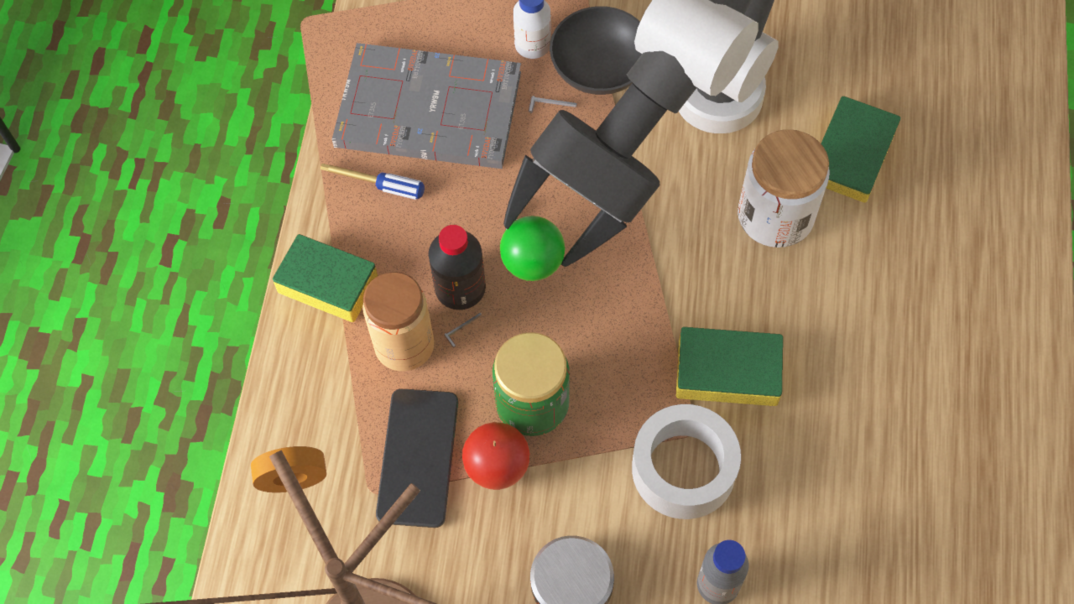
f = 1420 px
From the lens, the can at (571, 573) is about 1.4 m away.
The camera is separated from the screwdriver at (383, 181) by 1.7 m.
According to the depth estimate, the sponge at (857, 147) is 1.7 m from the camera.
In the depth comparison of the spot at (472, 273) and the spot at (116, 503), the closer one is the spot at (472, 273).
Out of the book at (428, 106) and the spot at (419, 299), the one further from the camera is the book at (428, 106).
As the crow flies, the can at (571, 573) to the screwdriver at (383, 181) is 0.5 m.
